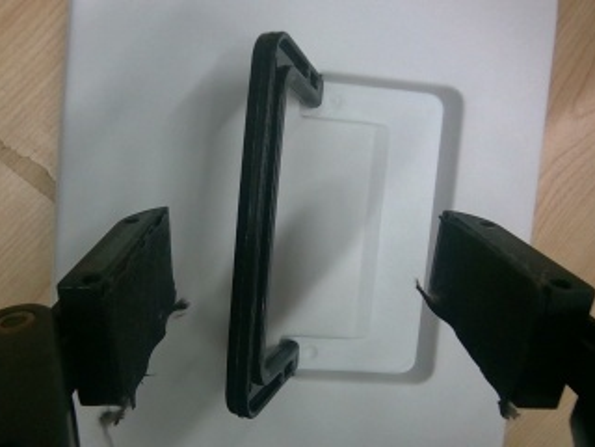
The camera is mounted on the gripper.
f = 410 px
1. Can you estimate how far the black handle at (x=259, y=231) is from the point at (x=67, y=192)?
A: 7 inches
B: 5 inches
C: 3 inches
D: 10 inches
C
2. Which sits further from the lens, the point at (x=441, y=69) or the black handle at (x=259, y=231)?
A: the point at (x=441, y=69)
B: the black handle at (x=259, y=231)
A
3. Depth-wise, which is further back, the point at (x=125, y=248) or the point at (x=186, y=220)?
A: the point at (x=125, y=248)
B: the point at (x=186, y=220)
B
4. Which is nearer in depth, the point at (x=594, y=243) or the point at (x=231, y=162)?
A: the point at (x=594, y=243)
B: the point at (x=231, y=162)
B
